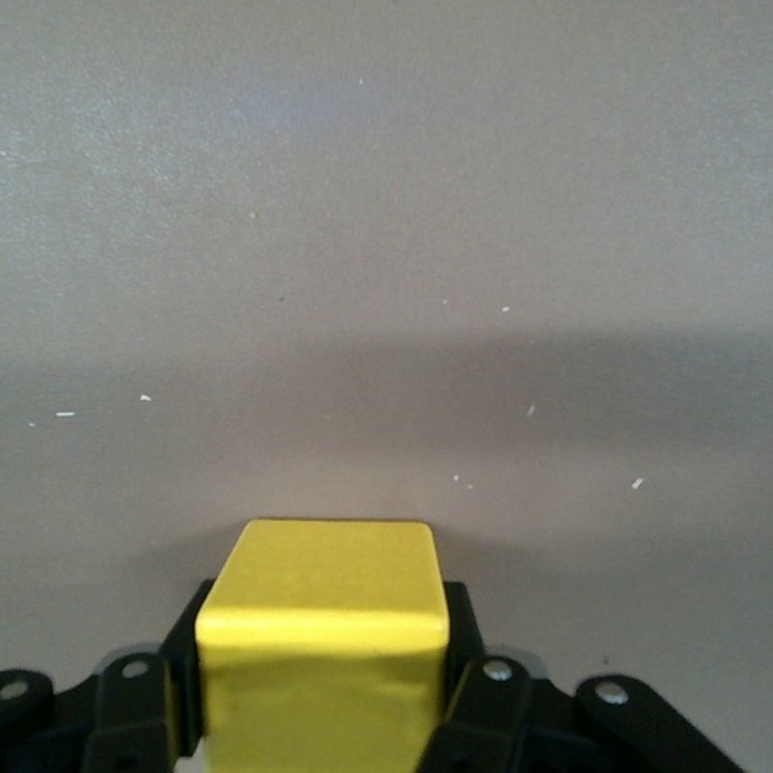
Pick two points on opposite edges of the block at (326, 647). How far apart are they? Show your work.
True size ≈ 4.8 cm
Opposite edges: (197, 647), (446, 647)
Size in the image = 446 − 197 = 249 px
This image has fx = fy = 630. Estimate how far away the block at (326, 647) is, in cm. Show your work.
Distance = focal length × true size ÷ size in the image = 630 × 4.8 ÷ 249 = 12.1 cm
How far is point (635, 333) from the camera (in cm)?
15.9
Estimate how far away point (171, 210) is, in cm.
15.3
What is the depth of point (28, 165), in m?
0.151
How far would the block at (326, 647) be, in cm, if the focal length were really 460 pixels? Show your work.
Distance = focal length × true size ÷ size in the image = 460 × 4.8 ÷ 249 = 8.9 cm
